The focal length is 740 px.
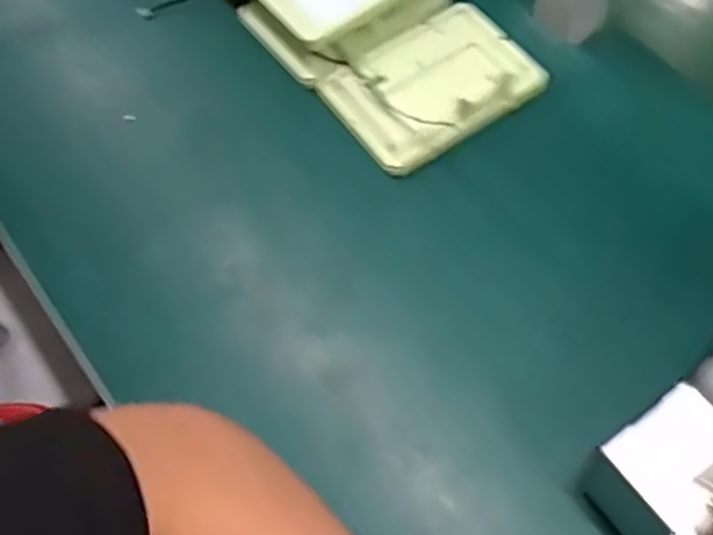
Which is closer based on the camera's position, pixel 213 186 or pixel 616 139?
pixel 616 139

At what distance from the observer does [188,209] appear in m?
0.942

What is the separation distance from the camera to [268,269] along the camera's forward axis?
3.603ft

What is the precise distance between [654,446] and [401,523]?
0.144 meters

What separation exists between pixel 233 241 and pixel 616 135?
2.075 ft

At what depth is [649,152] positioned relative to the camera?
480 mm

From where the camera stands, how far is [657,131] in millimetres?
484

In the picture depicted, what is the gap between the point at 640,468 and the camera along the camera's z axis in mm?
321

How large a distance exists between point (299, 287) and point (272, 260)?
0.059 meters

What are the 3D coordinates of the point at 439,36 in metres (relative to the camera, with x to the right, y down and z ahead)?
(0.061, -0.169, 0.535)

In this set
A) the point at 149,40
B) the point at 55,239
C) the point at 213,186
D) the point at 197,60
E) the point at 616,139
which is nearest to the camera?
the point at 616,139

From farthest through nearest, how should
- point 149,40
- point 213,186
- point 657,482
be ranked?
point 213,186 → point 149,40 → point 657,482

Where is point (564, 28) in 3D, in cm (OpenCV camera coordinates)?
(15.4, -17.7, 53.5)

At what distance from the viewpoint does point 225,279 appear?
1024 millimetres

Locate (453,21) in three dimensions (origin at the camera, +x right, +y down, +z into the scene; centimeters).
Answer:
(7.3, -18.6, 55.3)

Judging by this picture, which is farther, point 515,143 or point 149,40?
point 149,40

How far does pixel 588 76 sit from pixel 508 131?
6.7 centimetres

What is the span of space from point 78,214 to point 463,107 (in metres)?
0.513

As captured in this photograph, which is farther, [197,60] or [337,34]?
[197,60]

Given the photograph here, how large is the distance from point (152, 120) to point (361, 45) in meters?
0.339

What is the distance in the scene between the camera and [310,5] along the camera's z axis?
2.662 ft

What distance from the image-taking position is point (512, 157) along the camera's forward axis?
1.609ft

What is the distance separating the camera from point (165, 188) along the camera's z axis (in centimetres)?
89.2
